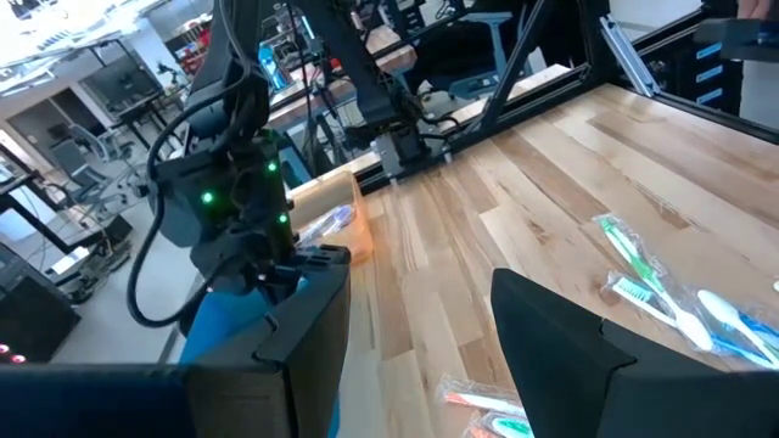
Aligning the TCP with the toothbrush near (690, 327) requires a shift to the right.
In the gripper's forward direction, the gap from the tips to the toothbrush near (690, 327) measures 164 millimeters.
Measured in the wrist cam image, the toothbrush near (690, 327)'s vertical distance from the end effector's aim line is 127 millimeters down.
